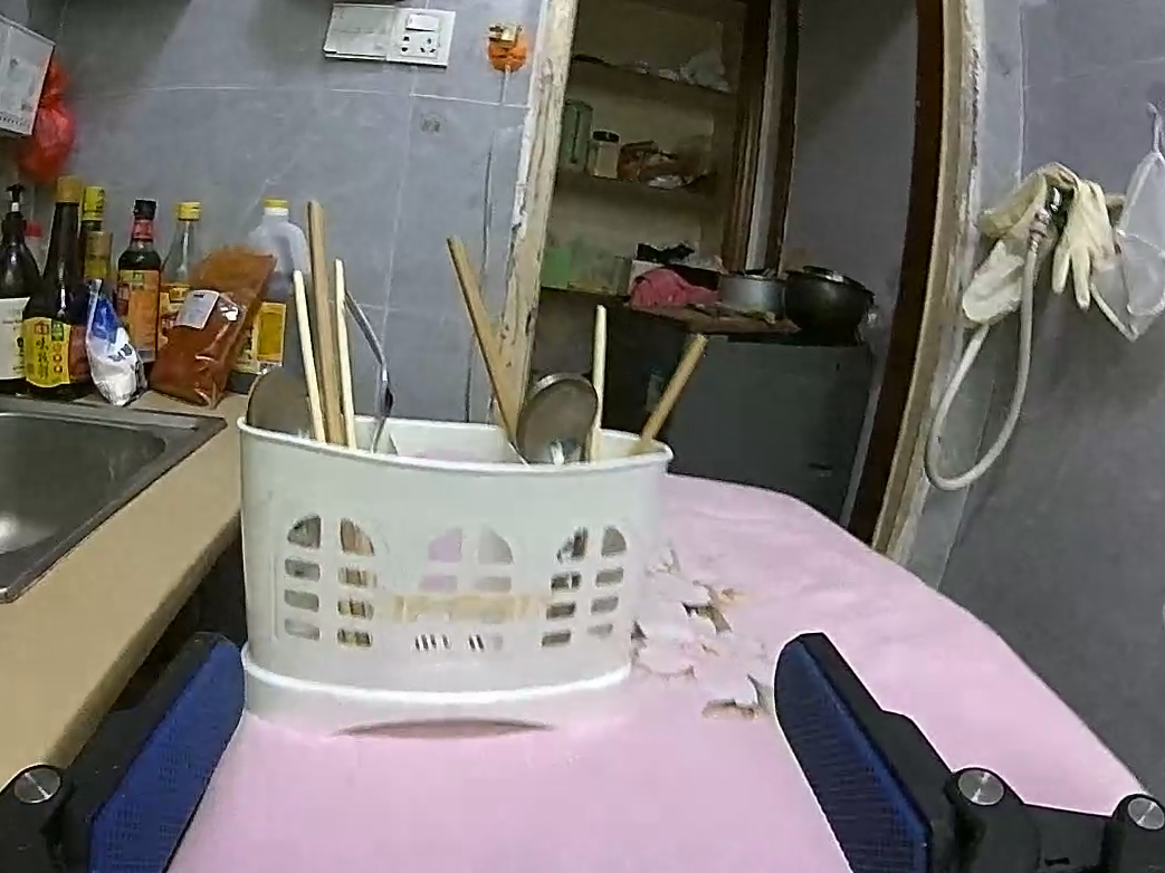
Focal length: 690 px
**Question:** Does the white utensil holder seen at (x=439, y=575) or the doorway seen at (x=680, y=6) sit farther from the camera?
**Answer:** The doorway is further away.

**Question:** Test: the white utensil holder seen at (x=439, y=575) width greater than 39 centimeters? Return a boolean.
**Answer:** false

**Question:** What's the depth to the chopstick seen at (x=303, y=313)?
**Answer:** Roughly 30.6 centimeters from the viewpoint.

